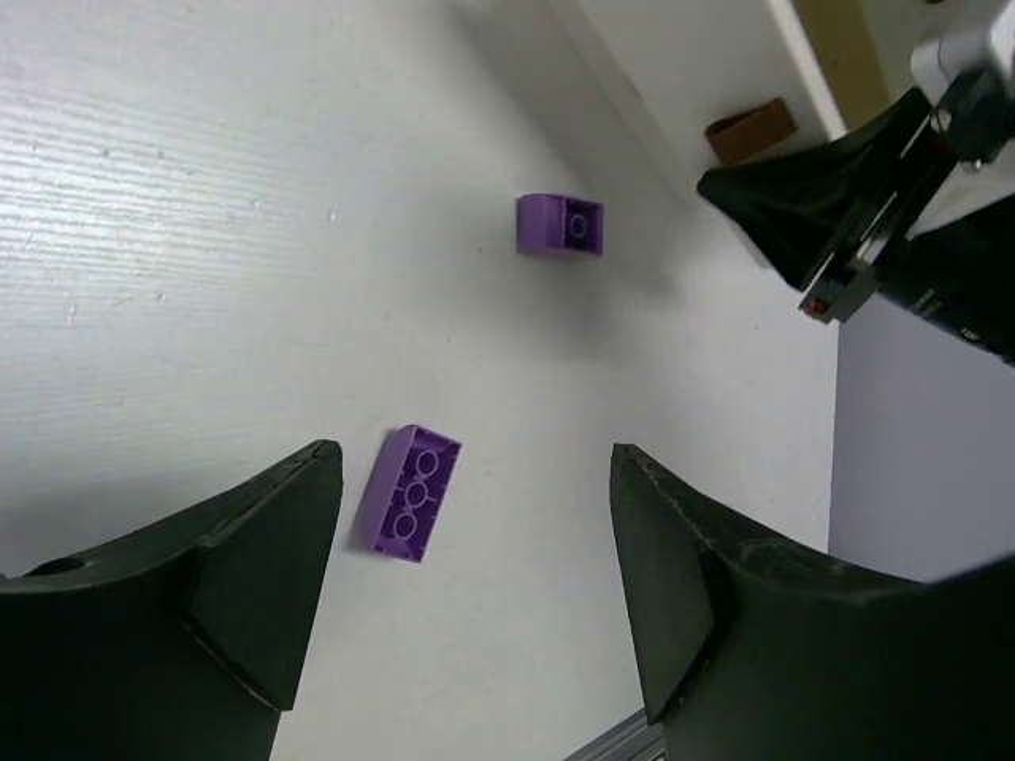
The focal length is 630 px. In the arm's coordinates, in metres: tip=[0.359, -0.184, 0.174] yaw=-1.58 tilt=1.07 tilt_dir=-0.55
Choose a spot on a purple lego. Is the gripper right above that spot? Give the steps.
Purple lego: at (414, 466)
Spot straight below the gripper: (232, 416)
Error right in the picture ≈ 0.078 m
Error up in the picture ≈ -0.027 m
Picture right, in the arm's axes = (cos(yaw), sin(yaw)) = (cos(-1.58), sin(-1.58)) = (-0.009, -1.000)
Picture up, in the arm's axes = (-sin(yaw), cos(yaw)) = (1.000, -0.009)
Move = error right × picture right + error up × picture up = 0.078 × (-0.009, -1.000) + (-0.027) × (1.000, -0.009) = (-0.028, -0.078) m
Target = tip + move = (0.359, -0.184) + (-0.028, -0.078) = (0.331, -0.262) m
Distance to move = √((-0.028)² + (-0.078)²) = 0.083 m
Lined up (within 0.02 m)? 0.083 ≥ 0.02, so no
